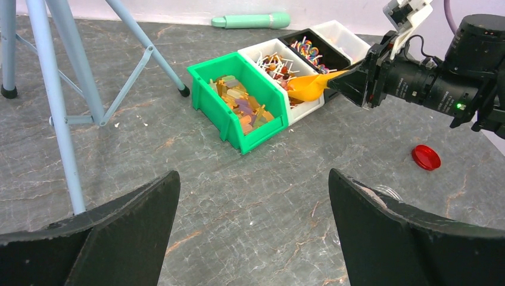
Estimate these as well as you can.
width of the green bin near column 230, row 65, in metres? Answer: 0.131 metres
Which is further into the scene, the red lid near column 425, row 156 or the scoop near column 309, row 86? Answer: the red lid
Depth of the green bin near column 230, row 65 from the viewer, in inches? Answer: 20.5 inches
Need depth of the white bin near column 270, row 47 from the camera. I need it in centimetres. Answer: 57.9 centimetres
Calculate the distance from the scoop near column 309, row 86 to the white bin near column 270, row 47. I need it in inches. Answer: 6.1 inches
